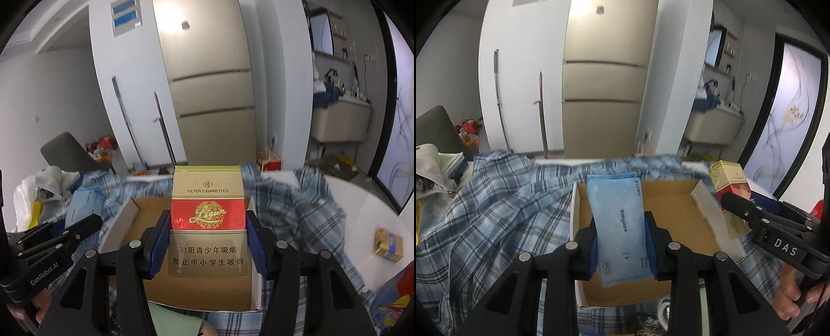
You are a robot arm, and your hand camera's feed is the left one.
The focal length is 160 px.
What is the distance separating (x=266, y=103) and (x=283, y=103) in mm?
402

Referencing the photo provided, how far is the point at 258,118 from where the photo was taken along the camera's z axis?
1.472m

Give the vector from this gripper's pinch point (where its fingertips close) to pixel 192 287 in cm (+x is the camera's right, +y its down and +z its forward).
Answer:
(-2.0, 12.3, 4.9)

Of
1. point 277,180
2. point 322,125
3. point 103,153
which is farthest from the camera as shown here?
point 103,153

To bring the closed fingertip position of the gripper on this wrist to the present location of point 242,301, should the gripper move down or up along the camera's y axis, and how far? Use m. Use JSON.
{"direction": "down", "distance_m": 0.130}

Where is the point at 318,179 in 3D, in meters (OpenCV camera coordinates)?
(0.242, 0.016, 0.282)

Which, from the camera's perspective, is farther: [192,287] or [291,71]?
[291,71]

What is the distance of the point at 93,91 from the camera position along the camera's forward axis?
2.306 m

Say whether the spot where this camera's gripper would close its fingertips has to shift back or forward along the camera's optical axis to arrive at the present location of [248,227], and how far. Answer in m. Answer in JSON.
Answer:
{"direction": "back", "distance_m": 0.030}

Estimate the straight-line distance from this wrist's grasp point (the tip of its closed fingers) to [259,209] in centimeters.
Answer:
17.6

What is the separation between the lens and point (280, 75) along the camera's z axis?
35.58 inches

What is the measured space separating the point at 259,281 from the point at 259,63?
1570mm

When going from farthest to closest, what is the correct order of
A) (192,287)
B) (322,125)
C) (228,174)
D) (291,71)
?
1. (322,125)
2. (291,71)
3. (192,287)
4. (228,174)

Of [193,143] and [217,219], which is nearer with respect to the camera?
[217,219]

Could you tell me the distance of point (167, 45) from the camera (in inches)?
27.83

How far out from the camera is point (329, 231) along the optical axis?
16.9 centimetres

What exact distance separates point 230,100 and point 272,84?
0.542 metres

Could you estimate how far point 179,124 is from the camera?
102.0 centimetres

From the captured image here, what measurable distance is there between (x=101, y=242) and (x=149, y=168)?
5.510ft

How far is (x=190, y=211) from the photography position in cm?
11.0

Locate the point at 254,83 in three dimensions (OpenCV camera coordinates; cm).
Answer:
(44.9, -83.5, 127.6)

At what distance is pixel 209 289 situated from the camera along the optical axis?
17.4 cm

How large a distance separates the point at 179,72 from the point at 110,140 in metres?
2.382

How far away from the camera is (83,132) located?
2.265 metres

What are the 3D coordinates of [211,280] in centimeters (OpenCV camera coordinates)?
(0.7, 15.0, 18.4)

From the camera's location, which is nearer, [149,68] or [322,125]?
[322,125]

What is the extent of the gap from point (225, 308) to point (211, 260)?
0.423 feet
